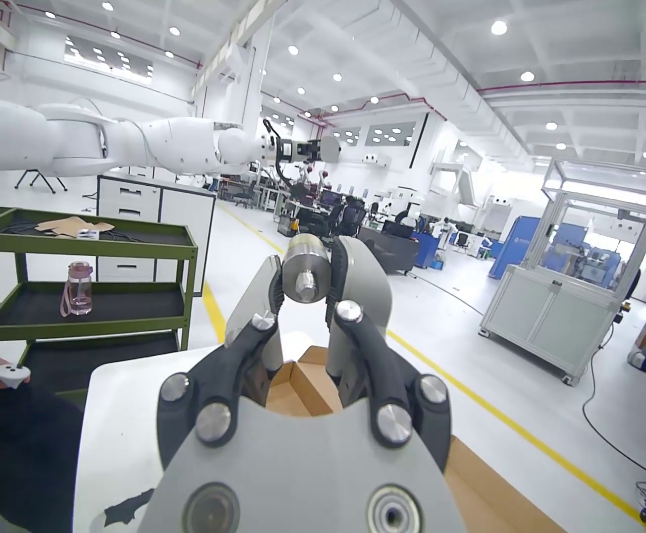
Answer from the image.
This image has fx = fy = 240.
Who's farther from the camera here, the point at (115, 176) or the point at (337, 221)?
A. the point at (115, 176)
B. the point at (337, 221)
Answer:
B
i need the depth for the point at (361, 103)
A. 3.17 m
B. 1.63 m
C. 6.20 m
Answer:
C
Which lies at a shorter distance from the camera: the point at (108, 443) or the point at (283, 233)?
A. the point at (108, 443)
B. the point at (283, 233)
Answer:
A
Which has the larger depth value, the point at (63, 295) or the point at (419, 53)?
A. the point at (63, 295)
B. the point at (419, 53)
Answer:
B
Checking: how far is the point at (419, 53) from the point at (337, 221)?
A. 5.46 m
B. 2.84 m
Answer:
B
